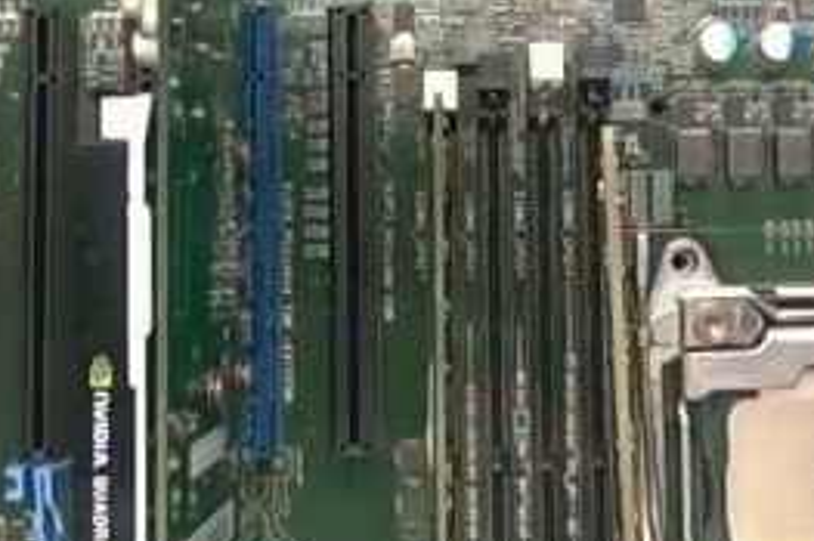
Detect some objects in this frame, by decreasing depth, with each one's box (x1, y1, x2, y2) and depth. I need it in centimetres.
1. black PCIe slot: [328, 6, 384, 454], 25.1 cm
2. blue PCIe slot: [238, 3, 288, 464], 24.7 cm
3. black PCIe slot: [22, 9, 87, 458], 24.5 cm

